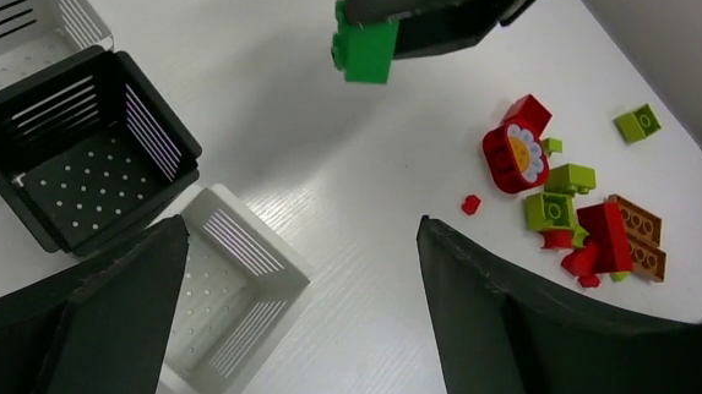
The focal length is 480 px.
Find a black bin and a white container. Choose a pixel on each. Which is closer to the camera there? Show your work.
Black bin: pixel (81, 146), depth ≈ 32.6 cm
White container: pixel (7, 14), depth ≈ 29.5 cm
Depths: 29.5 < 32.6
Answer: white container
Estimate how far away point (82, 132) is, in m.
0.315
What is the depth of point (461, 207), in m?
0.421
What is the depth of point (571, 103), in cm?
50.5
